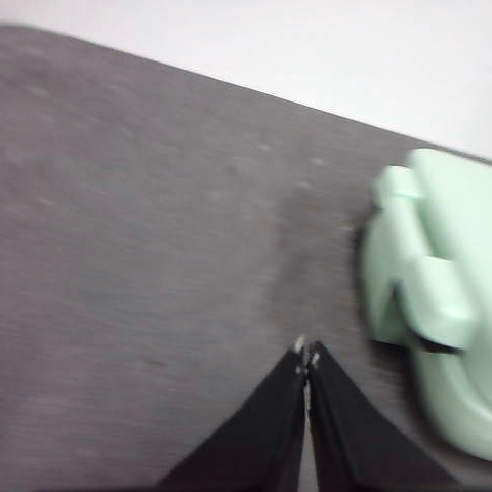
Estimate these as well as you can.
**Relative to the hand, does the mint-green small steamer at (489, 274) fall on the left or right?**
Confirmed: right.

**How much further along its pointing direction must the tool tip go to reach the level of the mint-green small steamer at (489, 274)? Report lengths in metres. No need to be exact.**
About 0.12 m along the axis.

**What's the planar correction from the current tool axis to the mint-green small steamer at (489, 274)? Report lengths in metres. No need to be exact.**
Move the gripper 0.10 m to the right and 0.03 m down.

